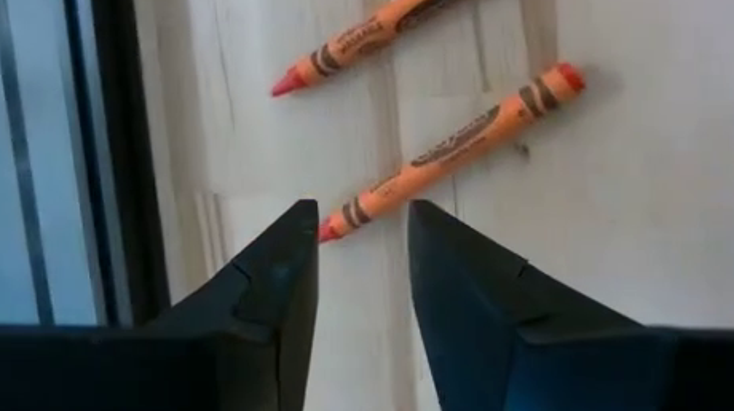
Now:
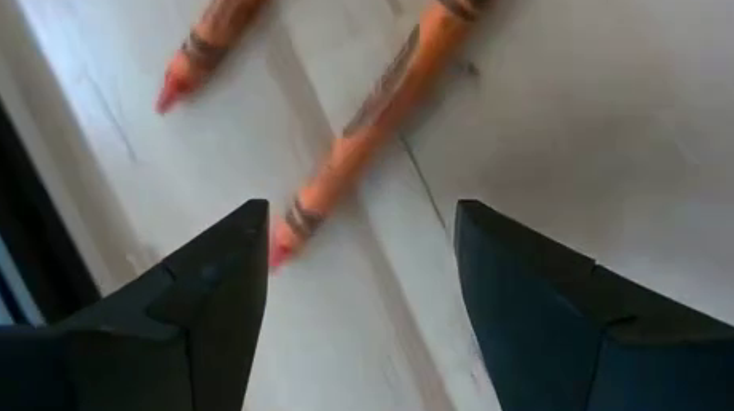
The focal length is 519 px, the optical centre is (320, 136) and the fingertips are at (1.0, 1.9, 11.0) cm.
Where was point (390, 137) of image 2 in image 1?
[445, 178]
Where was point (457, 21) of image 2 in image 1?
[528, 114]
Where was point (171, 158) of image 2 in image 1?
[265, 131]
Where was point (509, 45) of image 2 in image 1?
[558, 143]
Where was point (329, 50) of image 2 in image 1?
[422, 97]
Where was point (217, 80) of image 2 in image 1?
[327, 88]
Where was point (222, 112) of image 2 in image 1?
[321, 112]
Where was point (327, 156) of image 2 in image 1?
[392, 174]
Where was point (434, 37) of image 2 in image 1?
[508, 119]
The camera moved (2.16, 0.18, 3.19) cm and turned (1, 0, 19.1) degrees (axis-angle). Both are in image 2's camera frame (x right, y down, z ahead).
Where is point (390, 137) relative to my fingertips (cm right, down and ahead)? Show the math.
Same point in image 1: (445, 178)
Lens distortion: small
Without the rotation = (445, 178) rotated by (-1, 0, -19.1) degrees = (453, 144)
Parallax in x = 453 - 390 = 63 px
Pixels from centre = 453 - 320 = 133 px
Depth = (focal length * move right - pixels from centre * move ahead) / parallax = (519 * 2.16 - 133 * 3.19) / 63 = (1121.04 - 424.27) / 63 = 696.77 / 63 = 11.1 cm
Right of the camera = (x - centre x) * depth / focal length = (390 - 320) * 11.1 / 519 = 1.5 cm
Down from the camera = (y - centre y) * depth / focal length = (137 - 136) * 11.1 / 519 = 0.0 cm
Offset = (right, down, depth) - fingertips = (1.5, 0.0, 11.1) - (1.0, 1.9, 11.0) = (0.5, -1.9, 0.1) cm
Would the fingertips close on that exact spot? maybe
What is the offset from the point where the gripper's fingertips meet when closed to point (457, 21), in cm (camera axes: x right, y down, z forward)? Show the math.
Same point in image 1: (528, 114)
Lens distortion: small
Without the rotation = (528, 114) rotated by (-1, 0, -19.1) degrees = (511, 56)
Parallax in x = 511 - 457 = 54 px
Pixels from centre = 511 - 320 = 191 px
Depth = (focal length * move right - pixels from centre * move ahead) / parallax = (519 * 2.16 - 191 * 3.19) / 54 = (1121.04 - 609.29) / 54 = 511.75 / 54 = 9.5 cm
Right of the camera = (x - centre x) * depth / focal length = (457 - 320) * 9.5 / 519 = 2.5 cm
Down from the camera = (y - centre y) * depth / focal length = (21 - 136) * 9.5 / 519 = -2.1 cm
Offset = (right, down, depth) - fingertips = (2.5, -2.1, 9.5) - (1.0, 1.9, 11.0) = (1.5, -4.0, -1.5) cm
Would the fingertips close on that exact spot? no
